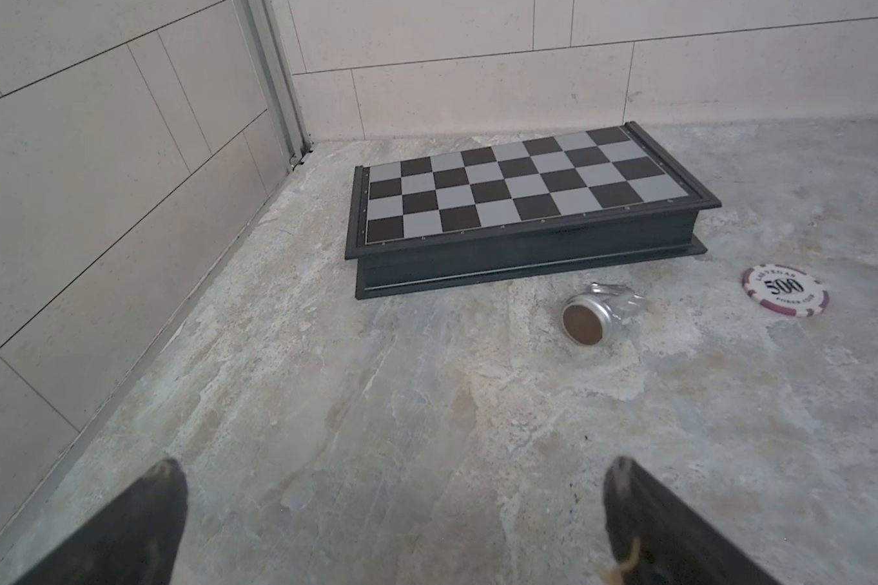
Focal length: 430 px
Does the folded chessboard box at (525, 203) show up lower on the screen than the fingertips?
no
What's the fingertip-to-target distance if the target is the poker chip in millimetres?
roughly 293 millimeters
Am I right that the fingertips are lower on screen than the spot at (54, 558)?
no
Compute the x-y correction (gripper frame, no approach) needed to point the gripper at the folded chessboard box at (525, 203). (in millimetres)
right 100 millimeters and down 35 millimeters
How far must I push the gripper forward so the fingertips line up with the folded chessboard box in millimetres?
roughly 226 millimeters
